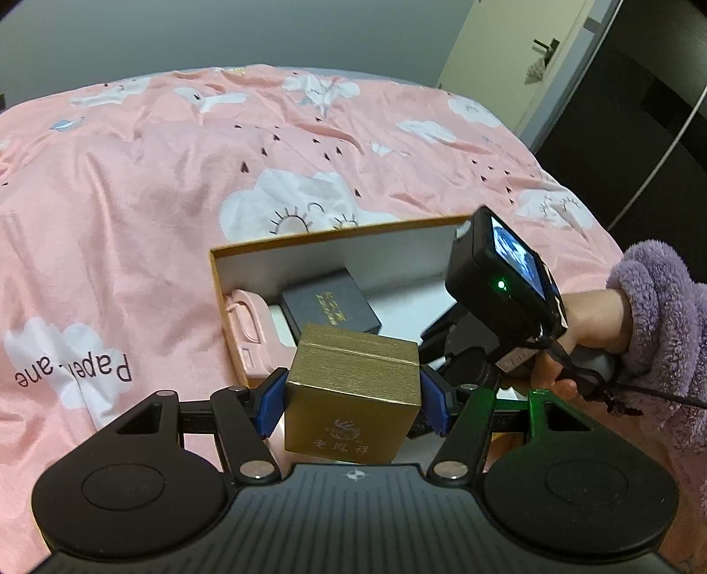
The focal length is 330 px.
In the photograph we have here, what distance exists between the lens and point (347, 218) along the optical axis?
423mm

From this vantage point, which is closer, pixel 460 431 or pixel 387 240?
pixel 460 431

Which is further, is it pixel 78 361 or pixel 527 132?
pixel 527 132

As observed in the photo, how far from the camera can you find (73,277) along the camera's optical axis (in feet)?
0.71

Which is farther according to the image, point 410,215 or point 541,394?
point 410,215

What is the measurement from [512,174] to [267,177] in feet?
1.75

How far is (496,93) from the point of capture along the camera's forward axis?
1.81m

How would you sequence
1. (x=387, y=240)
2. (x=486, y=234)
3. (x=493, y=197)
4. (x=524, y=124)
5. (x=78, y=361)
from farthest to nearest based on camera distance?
(x=524, y=124) > (x=493, y=197) > (x=387, y=240) > (x=78, y=361) > (x=486, y=234)

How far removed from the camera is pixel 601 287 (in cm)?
40.7

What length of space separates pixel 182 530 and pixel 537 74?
7.808 ft

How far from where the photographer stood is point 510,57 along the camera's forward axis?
5.211 ft

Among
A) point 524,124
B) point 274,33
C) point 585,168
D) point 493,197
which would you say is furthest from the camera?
point 524,124

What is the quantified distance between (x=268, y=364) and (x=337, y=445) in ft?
0.37

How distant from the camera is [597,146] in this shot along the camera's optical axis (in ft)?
4.68

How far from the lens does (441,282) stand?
0.43 metres

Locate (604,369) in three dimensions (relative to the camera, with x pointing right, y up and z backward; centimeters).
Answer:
(18.9, -5.6, -19.3)

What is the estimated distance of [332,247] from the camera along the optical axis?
0.30m

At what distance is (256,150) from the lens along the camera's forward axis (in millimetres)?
372

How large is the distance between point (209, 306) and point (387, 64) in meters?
2.29

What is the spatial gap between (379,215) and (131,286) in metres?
0.34

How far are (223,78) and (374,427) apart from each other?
31.21 inches

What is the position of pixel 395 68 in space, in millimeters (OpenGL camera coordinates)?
(289, 1625, -1934)

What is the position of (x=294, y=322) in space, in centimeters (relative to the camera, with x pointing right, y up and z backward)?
(-5.4, -2.4, -29.3)
